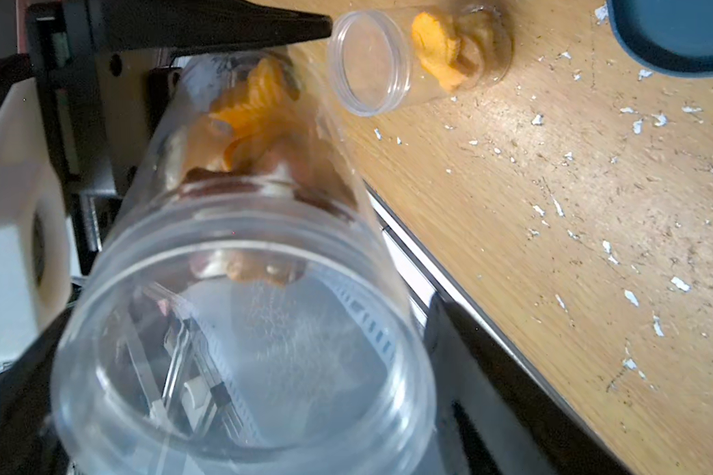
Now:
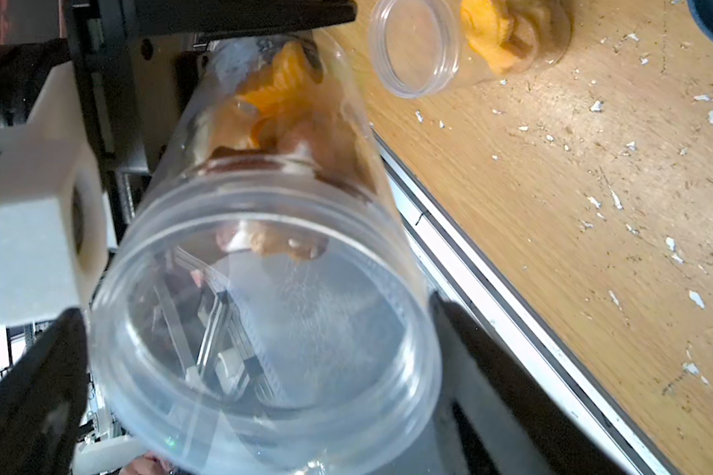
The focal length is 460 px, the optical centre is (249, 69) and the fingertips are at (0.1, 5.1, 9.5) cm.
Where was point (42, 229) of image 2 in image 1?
out of view
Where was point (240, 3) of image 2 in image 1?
[213, 18]
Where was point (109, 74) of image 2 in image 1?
[74, 91]
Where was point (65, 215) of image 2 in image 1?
[25, 245]
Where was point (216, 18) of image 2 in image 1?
[189, 32]
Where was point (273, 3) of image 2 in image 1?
[246, 18]
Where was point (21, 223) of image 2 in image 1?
out of view
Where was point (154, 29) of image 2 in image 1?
[124, 44]
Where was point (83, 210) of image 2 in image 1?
[44, 237]
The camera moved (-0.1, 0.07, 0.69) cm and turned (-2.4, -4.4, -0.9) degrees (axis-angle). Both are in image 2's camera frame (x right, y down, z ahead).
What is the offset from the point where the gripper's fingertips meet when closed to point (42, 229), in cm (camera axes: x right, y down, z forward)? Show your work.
Match in image 1: out of view, so can't triangulate
Depth ≈ 9.1 cm
Right of the camera ≈ -4.1 cm
Down from the camera ≈ 3.0 cm
From the fingertips = (right, down, depth) - fingertips = (-4.1, 3.0, 9.1) - (0.1, 5.1, 9.5) = (-4.2, -2.1, -0.4) cm
Between the fingers? no
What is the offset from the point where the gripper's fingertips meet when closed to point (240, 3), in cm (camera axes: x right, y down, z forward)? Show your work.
Match in image 1: (213, 18)
Lens distortion: small
Corrected for the turn = (213, 18) rotated by (2.4, 4.4, 0.9) degrees = (249, -2)
Shift in x = 249 - 240 = 9 px, too small to triangulate
Depth ≈ 15.2 cm
Right of the camera ≈ -0.3 cm
Down from the camera ≈ -2.0 cm
From the fingertips = (right, down, depth) - fingertips = (-0.3, -2.0, 15.2) - (0.1, 5.1, 9.5) = (-0.4, -7.1, 5.7) cm
Between the fingers? no
